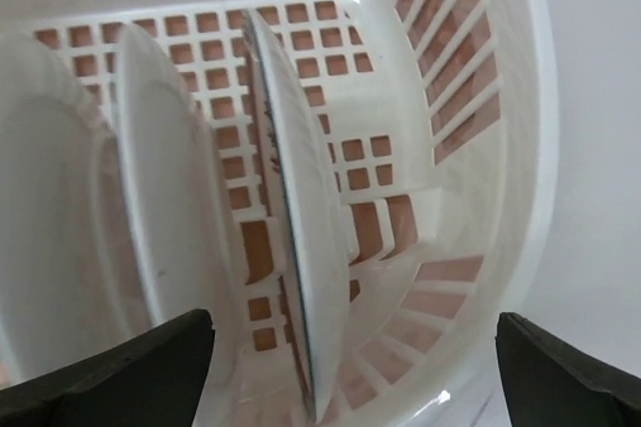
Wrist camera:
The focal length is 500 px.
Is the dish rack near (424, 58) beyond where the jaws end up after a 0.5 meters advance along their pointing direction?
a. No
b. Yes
a

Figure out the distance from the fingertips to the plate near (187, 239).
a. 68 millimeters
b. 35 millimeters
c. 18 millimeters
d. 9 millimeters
a

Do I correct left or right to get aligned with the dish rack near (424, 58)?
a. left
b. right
b

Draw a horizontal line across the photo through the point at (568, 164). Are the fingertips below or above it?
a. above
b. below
b

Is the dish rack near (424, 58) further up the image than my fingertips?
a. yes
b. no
a

